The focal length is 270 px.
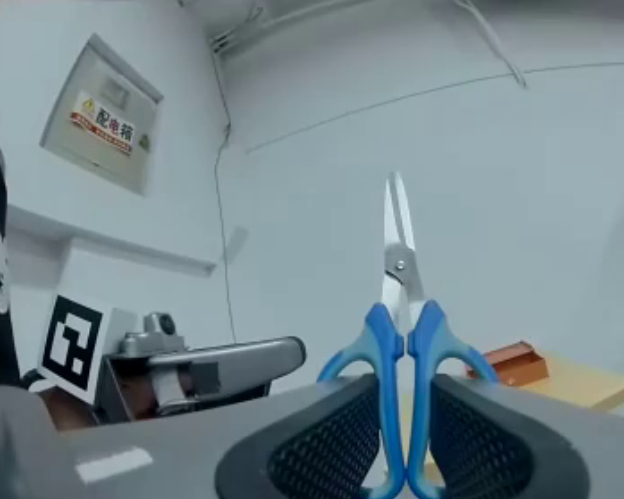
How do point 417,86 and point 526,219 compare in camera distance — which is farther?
point 417,86

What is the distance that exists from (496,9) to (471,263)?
1897mm

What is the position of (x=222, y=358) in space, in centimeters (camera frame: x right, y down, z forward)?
(-5.9, 6.7, 17.1)

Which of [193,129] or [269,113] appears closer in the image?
[193,129]

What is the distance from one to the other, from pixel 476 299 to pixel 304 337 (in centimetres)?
77.9

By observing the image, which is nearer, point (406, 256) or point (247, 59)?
point (406, 256)

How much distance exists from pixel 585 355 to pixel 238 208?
6.041 ft

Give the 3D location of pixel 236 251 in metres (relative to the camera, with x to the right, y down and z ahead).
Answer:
(-0.390, 0.009, 1.458)

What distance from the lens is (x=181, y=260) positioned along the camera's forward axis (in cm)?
120.2

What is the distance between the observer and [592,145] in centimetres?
83.0

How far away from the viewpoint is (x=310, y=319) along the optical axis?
1234 millimetres

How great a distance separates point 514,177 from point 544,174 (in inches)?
6.52

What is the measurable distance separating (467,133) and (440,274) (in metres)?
0.740

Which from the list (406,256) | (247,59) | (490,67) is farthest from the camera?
(247,59)

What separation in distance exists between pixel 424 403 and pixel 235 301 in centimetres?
139.9

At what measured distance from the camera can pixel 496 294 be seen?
931 mm

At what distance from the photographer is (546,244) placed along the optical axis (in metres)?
0.873

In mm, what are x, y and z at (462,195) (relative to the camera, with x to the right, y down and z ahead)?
(665, -250, 1071)

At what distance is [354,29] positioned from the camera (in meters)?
1.530

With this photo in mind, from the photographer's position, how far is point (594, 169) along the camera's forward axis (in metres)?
0.812

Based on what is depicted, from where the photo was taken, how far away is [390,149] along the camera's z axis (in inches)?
49.44

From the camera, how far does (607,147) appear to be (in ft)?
2.597

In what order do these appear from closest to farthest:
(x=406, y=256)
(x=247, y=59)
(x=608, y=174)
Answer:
(x=406, y=256) < (x=608, y=174) < (x=247, y=59)
